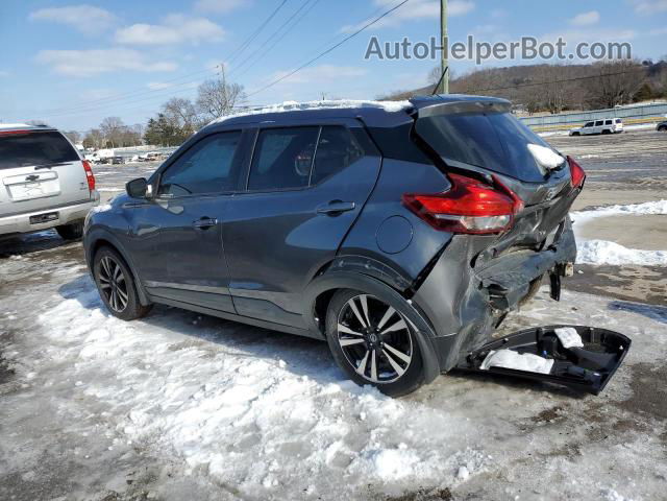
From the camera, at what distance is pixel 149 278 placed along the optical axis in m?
4.62

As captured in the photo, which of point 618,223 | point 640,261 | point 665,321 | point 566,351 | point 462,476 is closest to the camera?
point 462,476

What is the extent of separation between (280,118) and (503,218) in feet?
5.45

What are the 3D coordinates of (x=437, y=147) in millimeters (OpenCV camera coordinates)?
(577, -571, 3037)

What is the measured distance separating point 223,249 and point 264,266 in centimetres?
41

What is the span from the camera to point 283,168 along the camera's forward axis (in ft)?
11.8

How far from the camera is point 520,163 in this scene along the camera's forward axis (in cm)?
333

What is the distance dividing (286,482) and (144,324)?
284 cm

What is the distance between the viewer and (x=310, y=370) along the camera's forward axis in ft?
12.3

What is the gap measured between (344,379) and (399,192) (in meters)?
1.31

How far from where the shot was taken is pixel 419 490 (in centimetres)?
249

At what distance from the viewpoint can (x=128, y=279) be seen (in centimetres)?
487

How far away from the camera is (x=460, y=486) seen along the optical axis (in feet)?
8.18

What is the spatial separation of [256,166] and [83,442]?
200cm

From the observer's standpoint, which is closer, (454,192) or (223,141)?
(454,192)

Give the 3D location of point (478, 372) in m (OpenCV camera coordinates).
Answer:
(0.90, 0.75, 3.39)

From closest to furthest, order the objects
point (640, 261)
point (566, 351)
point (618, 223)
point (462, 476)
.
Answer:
point (462, 476) → point (566, 351) → point (640, 261) → point (618, 223)

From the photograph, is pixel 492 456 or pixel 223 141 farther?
pixel 223 141

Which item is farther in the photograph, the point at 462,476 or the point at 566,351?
the point at 566,351

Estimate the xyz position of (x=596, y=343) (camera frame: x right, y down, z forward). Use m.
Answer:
(1.76, 0.62, 3.65)

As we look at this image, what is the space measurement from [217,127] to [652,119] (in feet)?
200

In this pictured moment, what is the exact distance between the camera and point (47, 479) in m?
2.80

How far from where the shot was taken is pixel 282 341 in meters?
4.30
